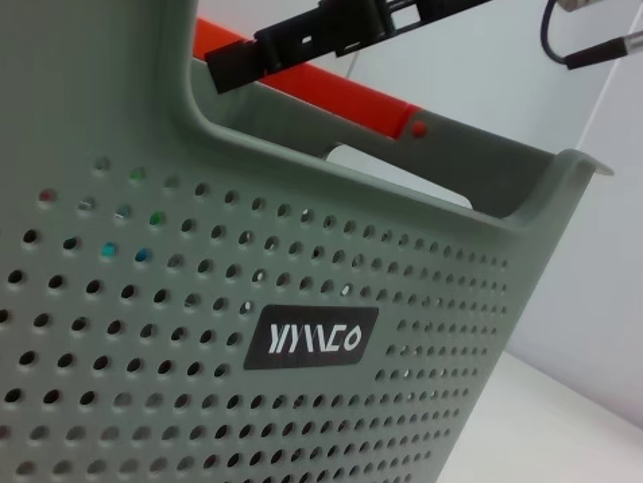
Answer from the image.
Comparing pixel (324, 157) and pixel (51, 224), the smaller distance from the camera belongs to pixel (51, 224).
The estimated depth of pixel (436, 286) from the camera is thirty-one centimetres.
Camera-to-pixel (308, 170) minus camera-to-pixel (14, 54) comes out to six centimetres.
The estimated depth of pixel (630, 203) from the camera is eighty-seven centimetres.
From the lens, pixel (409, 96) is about sixty-six centimetres away.
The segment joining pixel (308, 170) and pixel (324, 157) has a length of twenty-eight centimetres.
